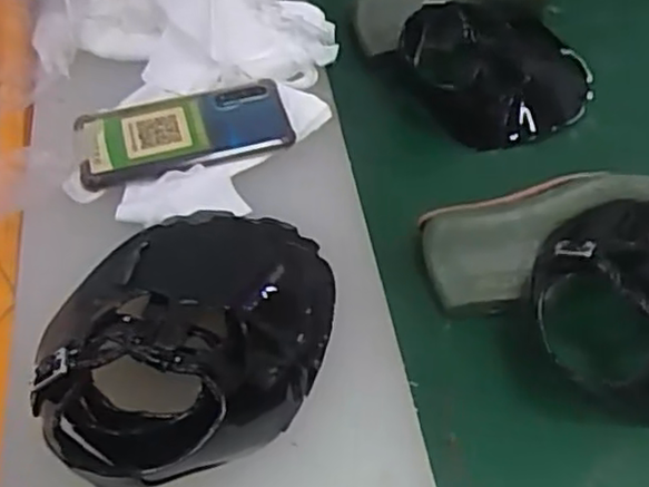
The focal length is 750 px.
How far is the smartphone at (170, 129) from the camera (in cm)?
58.1
